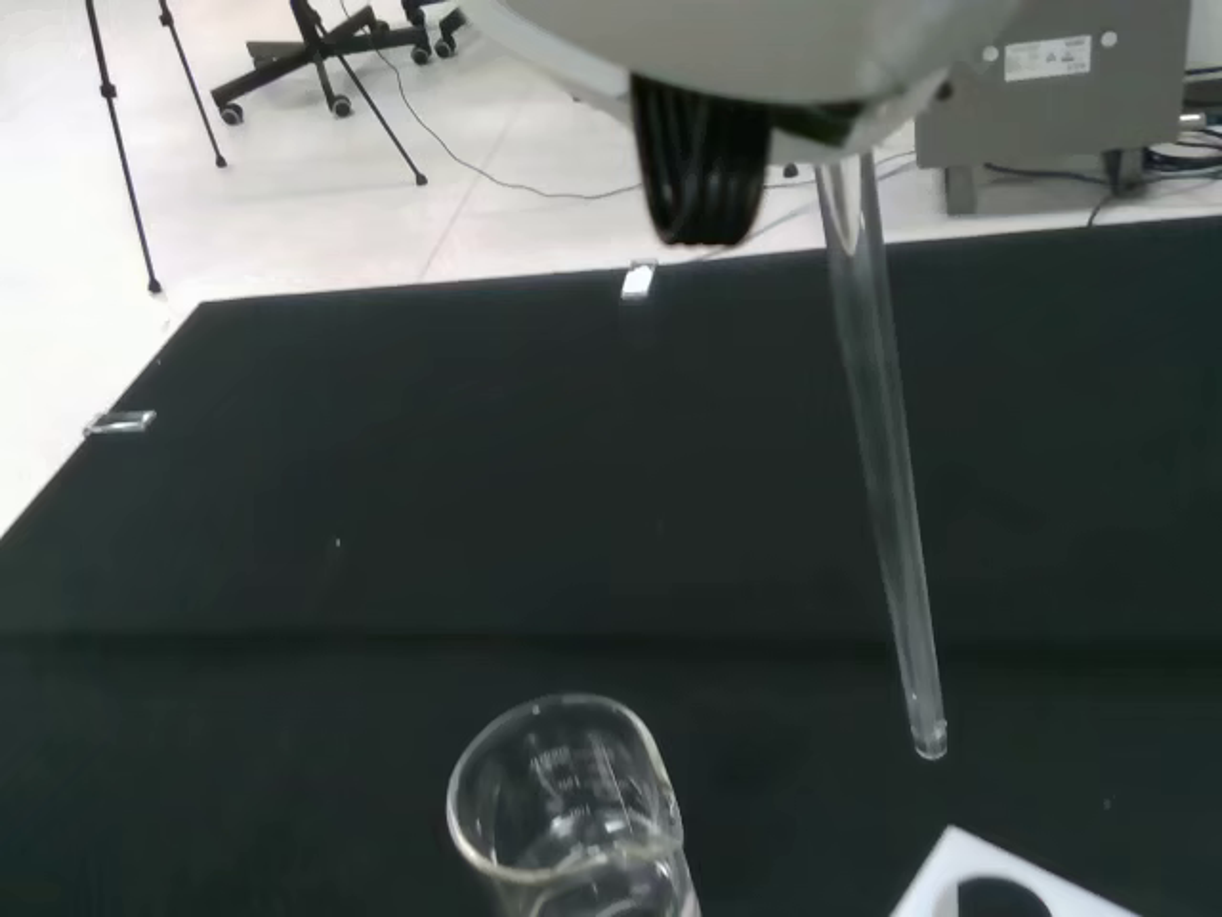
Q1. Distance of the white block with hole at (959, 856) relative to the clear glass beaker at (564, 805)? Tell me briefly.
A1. About 14.4 cm apart.

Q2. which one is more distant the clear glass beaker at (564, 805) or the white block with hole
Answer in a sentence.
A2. The clear glass beaker is further.

